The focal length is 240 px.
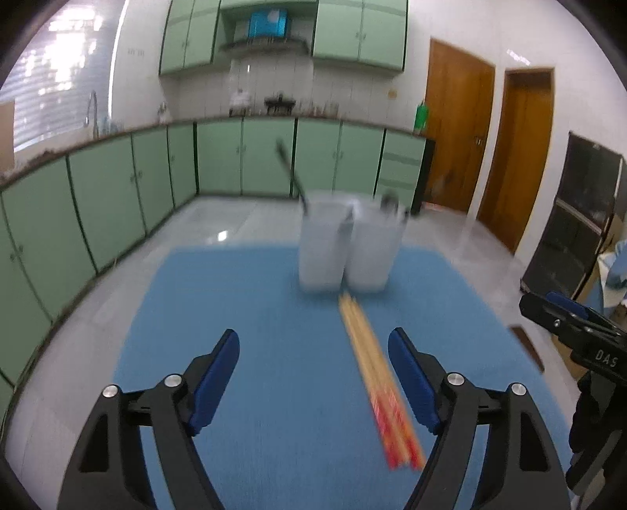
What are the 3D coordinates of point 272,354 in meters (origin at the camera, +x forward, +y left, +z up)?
(0.257, 0.046, -0.099)

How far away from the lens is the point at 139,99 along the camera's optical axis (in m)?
1.333

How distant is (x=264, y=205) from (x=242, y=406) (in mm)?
1943

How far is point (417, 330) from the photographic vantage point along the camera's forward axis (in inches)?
11.90

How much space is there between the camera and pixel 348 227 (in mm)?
298

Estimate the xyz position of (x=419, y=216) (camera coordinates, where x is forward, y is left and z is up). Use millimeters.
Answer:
(2152, -1041, 491)

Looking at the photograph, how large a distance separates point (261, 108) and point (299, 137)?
755mm

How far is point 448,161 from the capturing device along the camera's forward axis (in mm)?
2192

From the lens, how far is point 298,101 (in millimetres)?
1864

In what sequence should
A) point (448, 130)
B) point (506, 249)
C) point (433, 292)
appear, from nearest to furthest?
1. point (433, 292)
2. point (506, 249)
3. point (448, 130)

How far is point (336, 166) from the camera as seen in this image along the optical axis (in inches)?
74.40

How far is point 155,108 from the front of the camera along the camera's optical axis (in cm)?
159.6

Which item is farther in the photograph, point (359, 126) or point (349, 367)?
point (359, 126)

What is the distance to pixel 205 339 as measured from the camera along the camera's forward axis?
26.0 centimetres

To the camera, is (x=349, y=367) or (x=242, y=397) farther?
(x=349, y=367)

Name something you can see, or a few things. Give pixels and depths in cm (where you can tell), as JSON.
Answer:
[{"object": "dark utensil handle", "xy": [290, 168]}, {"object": "pale tiled floor", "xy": [220, 223], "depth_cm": 164.2}, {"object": "blue mat", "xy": [274, 353], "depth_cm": 25.8}]

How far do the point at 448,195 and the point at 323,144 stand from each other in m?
1.642

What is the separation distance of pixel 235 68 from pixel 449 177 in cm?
265.2
